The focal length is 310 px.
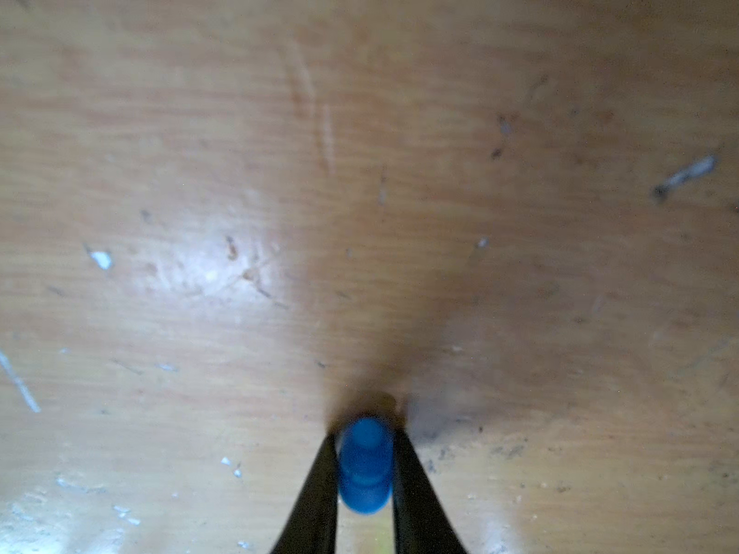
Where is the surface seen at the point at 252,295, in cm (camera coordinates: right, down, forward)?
(-2.4, 0.3, 6.2)

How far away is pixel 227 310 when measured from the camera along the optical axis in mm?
64

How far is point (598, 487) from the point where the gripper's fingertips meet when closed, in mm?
81

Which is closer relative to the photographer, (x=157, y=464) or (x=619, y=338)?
(x=619, y=338)

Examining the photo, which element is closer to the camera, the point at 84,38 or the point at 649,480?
the point at 84,38

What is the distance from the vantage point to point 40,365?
0.072 m

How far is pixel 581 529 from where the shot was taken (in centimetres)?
12.4

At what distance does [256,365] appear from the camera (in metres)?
0.072

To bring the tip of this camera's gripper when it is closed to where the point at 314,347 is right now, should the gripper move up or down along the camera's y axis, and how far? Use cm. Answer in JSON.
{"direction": "up", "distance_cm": 3.5}

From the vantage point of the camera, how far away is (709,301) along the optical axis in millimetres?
66

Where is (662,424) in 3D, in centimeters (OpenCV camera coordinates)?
(7.9, 3.7, 8.8)

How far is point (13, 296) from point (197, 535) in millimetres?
114

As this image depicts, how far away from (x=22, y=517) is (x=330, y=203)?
0.564 feet

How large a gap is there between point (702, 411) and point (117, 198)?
14.2 centimetres

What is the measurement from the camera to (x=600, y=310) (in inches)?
2.60

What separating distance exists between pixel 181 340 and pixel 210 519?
0.090 m

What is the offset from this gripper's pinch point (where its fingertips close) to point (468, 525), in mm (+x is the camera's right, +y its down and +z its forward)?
(40, 38, 25)

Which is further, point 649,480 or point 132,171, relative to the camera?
point 649,480

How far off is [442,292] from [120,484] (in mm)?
124

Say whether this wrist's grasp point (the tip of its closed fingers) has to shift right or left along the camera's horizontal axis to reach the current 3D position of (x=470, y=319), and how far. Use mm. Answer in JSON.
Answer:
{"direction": "right", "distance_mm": 24}

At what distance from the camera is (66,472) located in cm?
9.8

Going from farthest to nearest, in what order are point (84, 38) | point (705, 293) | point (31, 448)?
point (31, 448) → point (705, 293) → point (84, 38)

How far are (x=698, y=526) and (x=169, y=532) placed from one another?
206 mm

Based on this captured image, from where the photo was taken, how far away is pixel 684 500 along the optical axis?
112 mm

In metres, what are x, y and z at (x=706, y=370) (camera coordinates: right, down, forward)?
(0.079, 0.020, 0.076)

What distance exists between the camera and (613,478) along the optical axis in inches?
4.07

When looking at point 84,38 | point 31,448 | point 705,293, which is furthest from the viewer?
point 31,448
